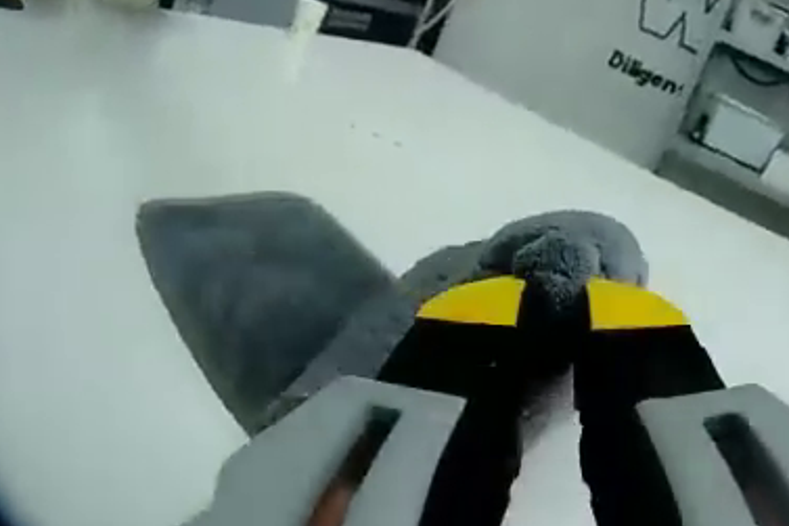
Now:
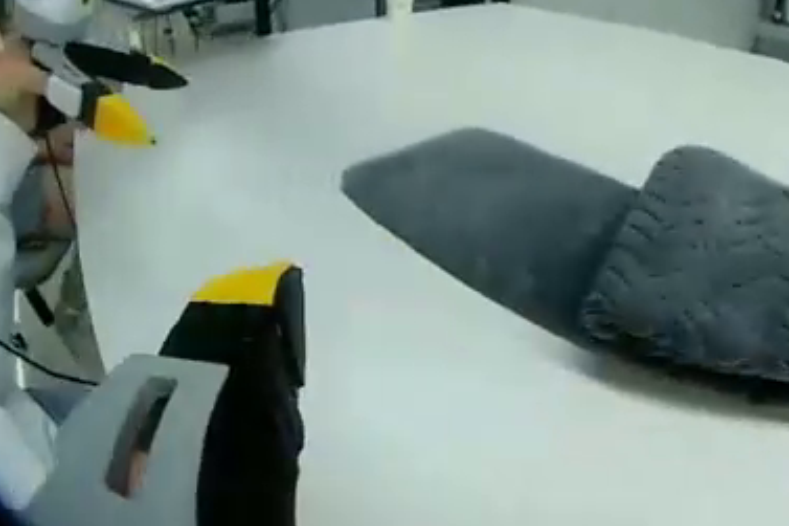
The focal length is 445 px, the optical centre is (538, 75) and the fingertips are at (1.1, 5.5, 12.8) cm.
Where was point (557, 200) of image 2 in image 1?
[328, 316]
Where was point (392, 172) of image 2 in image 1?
[189, 224]
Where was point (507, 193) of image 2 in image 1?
[287, 291]
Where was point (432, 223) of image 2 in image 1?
[200, 302]
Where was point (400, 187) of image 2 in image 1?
[189, 246]
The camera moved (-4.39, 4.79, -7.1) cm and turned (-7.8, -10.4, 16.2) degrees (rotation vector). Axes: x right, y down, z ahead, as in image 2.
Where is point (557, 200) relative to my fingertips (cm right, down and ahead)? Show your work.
Match in image 1: (328, 316)
Lens distortion: too large to triangulate
Depth by eye ≈ 34.0 cm
Right of the camera ≈ 1.5 cm
Down from the camera ≈ 9.8 cm
From the fingertips = (right, down, depth) - fingertips = (1.5, 9.8, 34.0) - (1.1, 5.5, 12.8) = (0.4, 4.3, 21.2) cm
Would closing now pinch that exact spot? no
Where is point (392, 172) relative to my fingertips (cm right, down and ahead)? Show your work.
Match in image 1: (189, 224)
Lens distortion: too large to triangulate
Depth by eye ≈ 35.2 cm
Right of the camera ≈ -12.2 cm
Down from the camera ≈ 8.1 cm
From the fingertips = (right, down, depth) - fingertips = (-12.2, 8.1, 35.2) - (1.1, 5.5, 12.8) = (-13.3, 2.6, 22.4) cm
Would closing now pinch that exact spot? no
